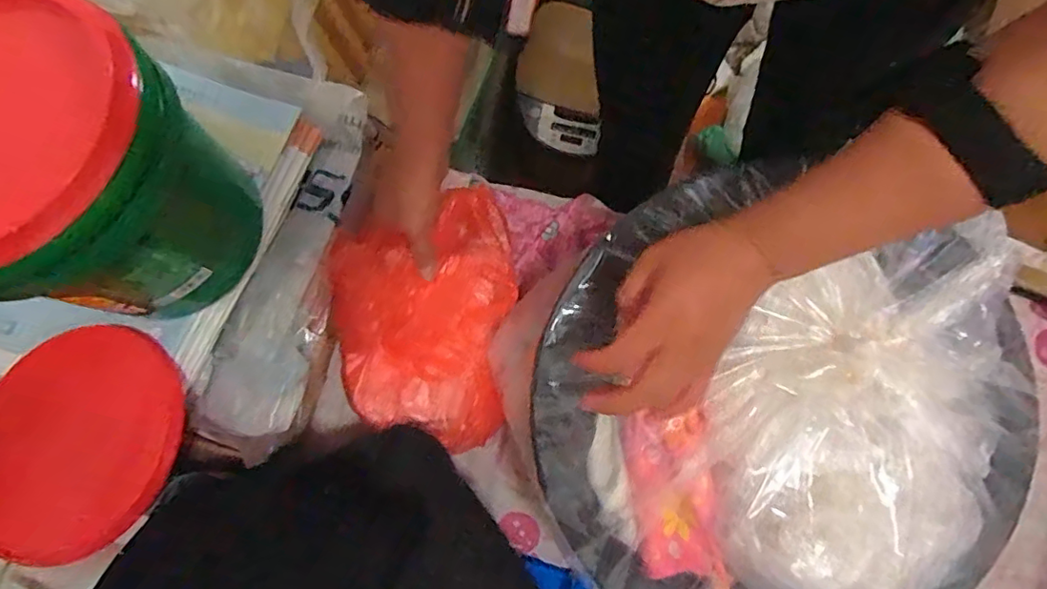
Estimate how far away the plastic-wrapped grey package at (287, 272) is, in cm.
50.7
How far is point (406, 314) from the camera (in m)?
0.499
